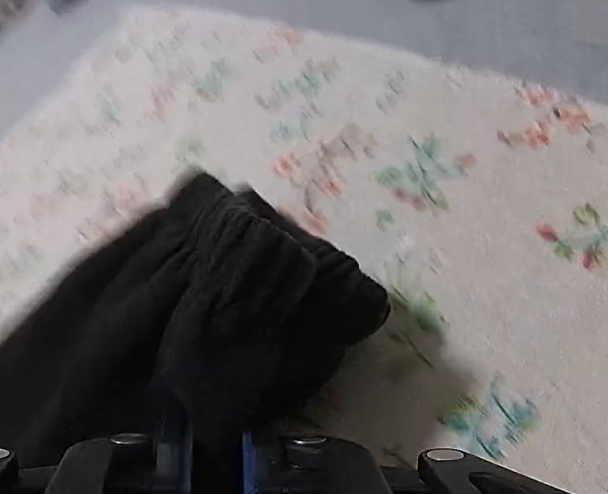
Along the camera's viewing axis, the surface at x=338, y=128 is 26 cm out.
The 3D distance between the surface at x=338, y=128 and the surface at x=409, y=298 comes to 10 cm.
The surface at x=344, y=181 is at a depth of 24 cm.
